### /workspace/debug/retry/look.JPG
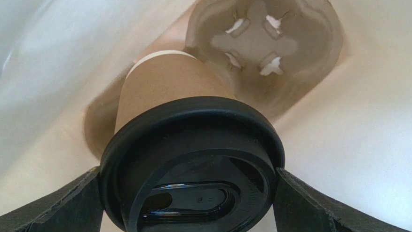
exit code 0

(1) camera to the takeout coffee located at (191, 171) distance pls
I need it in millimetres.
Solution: Roughly 122 millimetres from the viewpoint.
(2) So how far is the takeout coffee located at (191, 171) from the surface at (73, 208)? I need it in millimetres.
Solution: It's about 46 millimetres.
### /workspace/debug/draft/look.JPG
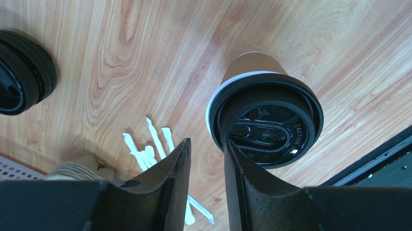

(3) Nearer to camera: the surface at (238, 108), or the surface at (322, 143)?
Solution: Should be the surface at (238, 108).
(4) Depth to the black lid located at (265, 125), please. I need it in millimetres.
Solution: Maybe 155 millimetres.
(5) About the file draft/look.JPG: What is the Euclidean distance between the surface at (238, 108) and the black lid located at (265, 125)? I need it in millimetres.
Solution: I get 25 millimetres.
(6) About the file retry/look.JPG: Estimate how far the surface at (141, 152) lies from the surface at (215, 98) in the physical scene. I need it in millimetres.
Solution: It comes to 37 millimetres.
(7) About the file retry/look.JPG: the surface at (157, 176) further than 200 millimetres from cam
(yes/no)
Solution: No
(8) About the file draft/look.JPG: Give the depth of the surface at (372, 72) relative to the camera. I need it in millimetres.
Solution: 232 millimetres or so.
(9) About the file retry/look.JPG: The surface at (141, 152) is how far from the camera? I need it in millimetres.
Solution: Approximately 119 millimetres.
